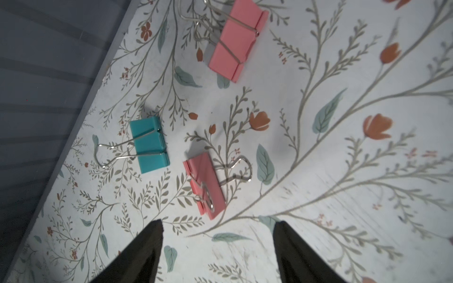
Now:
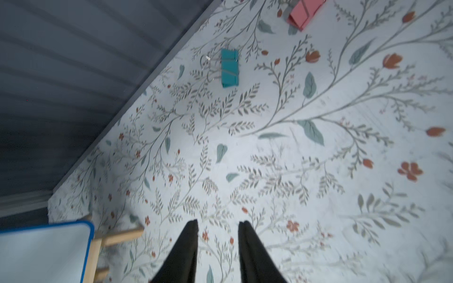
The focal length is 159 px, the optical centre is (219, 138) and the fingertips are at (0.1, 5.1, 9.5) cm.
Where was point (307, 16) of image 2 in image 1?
[236, 62]
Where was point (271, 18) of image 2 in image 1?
[190, 63]
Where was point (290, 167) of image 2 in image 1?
out of view
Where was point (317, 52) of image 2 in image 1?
[264, 115]
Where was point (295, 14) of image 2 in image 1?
[217, 65]
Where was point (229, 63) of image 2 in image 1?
[146, 139]
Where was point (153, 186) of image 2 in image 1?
out of view
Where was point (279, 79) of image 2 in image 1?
[221, 156]
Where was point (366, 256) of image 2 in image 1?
out of view
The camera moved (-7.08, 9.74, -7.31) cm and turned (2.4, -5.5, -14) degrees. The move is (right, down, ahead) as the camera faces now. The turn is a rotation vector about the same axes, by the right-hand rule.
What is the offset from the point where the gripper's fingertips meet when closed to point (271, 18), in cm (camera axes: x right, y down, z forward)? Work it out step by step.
Match in image 1: (190, 63)
Lens distortion: small, but non-square pixels can throw off triangulation
Depth by eye ~ 22.6 cm
Right of the camera ~ 7.4 cm
Down from the camera ~ -16.0 cm
From the fingertips = (right, down, depth) - fingertips = (7.4, -16.0, 22.6) - (0.1, 5.1, 9.5) = (7.3, -21.1, 13.1) cm
Between the fingers? no
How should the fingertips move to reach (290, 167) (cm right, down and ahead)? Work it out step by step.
Match in image 1: out of view, so can't triangulate
Depth by eye ~ 20.5 cm
Right of the camera ~ 9.1 cm
Down from the camera ~ 3.4 cm
From the fingertips = (right, down, depth) - fingertips = (9.1, 3.4, 20.5) - (0.1, 5.1, 9.5) = (9.0, -1.7, 11.0) cm
Between the fingers? no
